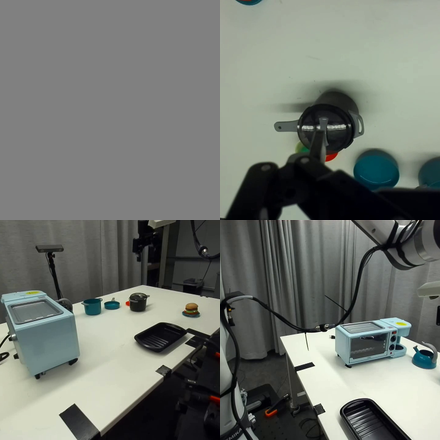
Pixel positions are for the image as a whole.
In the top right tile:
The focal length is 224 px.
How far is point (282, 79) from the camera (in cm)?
52.8
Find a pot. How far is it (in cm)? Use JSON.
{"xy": [334, 98], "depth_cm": 46.8}
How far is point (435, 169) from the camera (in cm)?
50.7
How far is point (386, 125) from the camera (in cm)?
53.2
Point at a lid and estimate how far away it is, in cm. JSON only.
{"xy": [338, 137], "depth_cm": 45.9}
